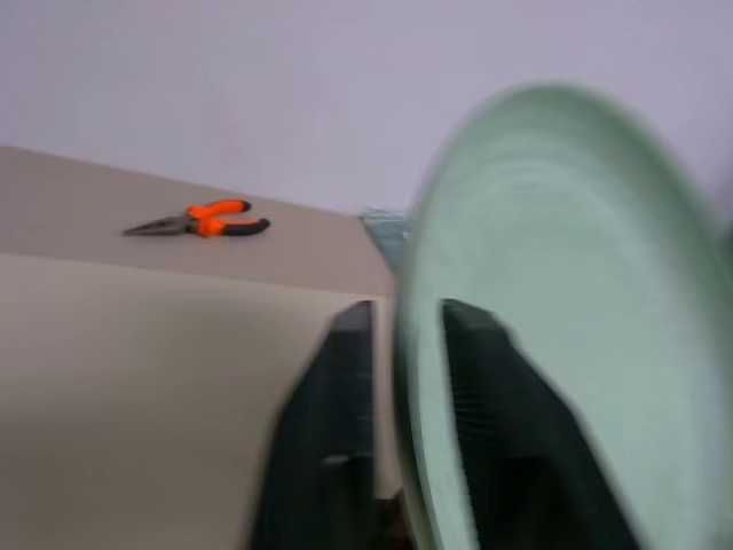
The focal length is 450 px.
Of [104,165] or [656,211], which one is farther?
[104,165]

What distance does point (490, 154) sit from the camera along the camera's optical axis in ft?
0.48

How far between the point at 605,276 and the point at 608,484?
14.1 cm

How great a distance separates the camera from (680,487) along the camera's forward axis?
17.2 cm

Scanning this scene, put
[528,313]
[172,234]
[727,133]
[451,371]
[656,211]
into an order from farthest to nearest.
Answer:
1. [727,133]
2. [172,234]
3. [656,211]
4. [528,313]
5. [451,371]

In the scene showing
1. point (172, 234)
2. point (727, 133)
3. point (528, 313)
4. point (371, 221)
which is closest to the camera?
point (528, 313)

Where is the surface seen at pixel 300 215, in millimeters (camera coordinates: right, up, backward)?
(-85, 79, -587)

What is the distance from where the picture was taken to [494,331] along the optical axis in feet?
0.27

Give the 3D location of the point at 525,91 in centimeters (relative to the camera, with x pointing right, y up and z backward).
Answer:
(5.5, 6.4, -15.5)

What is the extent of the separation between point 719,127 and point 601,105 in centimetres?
88.2

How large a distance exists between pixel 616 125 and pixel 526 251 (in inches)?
2.74

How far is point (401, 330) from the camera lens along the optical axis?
95 millimetres

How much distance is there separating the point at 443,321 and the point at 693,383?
16.6cm

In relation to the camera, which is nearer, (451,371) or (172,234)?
(451,371)

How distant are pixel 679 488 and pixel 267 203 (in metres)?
0.51

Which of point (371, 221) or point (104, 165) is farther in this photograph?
point (371, 221)

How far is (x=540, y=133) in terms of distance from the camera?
0.16m

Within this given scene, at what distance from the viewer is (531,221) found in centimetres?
16.0

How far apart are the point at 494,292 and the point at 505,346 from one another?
2.61 inches

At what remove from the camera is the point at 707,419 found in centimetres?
18.9

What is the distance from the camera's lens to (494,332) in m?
0.08

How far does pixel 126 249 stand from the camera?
39.8 centimetres

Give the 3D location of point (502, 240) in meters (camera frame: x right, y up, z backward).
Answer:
(0.045, 0.012, -0.149)
